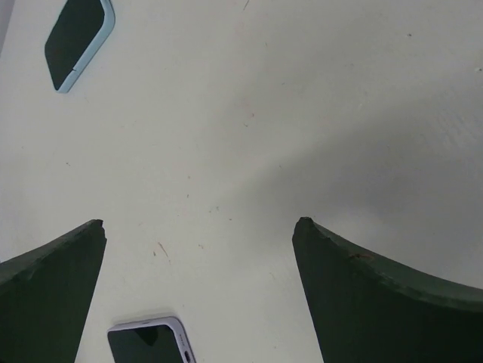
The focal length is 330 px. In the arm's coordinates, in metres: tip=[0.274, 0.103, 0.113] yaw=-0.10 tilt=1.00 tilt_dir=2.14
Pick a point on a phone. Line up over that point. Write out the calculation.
Phone: pixel (149, 340)
Going straight down, the gripper lands at: (306, 192)
Gap right in the picture ~ -0.168 m
Gap up in the picture ~ -0.186 m
Picture right, in the arm's axes = (cos(yaw), sin(yaw)) = (cos(-0.10), sin(-0.10)) = (0.995, -0.100)
Picture up, in the arm's axes = (-sin(yaw), cos(yaw)) = (0.100, 0.995)
Move = gap right * picture right + gap up * picture up = -0.168 * (0.995, -0.100) + (-0.186) * (0.100, 0.995) = (-0.186, -0.168) m
Target = tip + move = (0.274, 0.103) + (-0.186, -0.168) = (0.088, -0.065) m
Distance to move = sqrt((-0.186)**2 + (-0.168)**2) = 0.251 m
Already lined up (within 0.02 m)? 0.251 >= 0.02, so no
